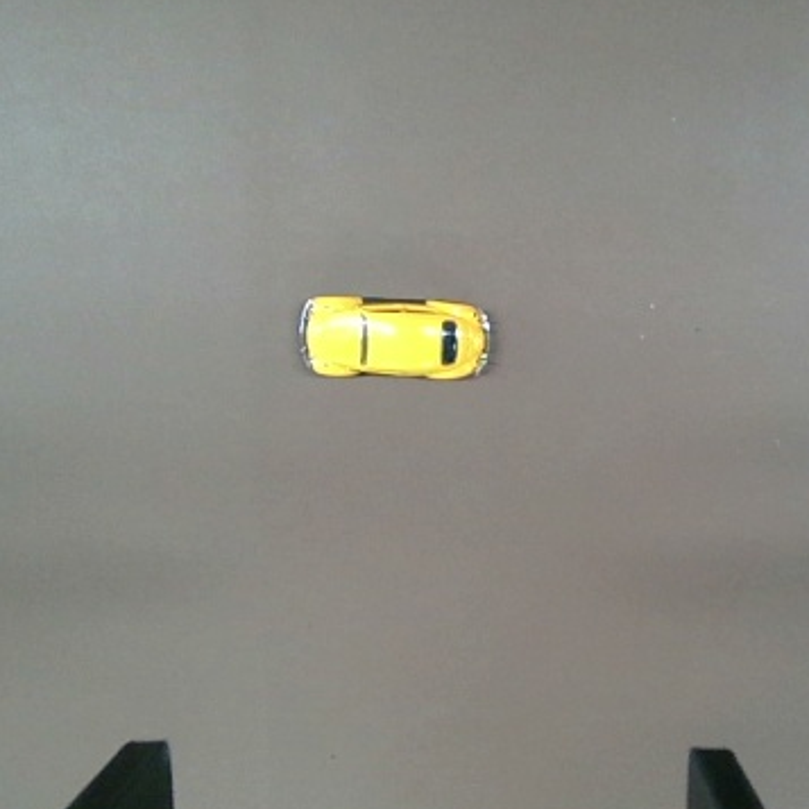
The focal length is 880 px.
Up or down, and how much, to bring the fingers in line with the car in the wrist camera picture? Up by 83 mm
Find the left/right offset of the car relative to the tips of the gripper. Left by 70 mm
Say the depth of the car. 508 mm
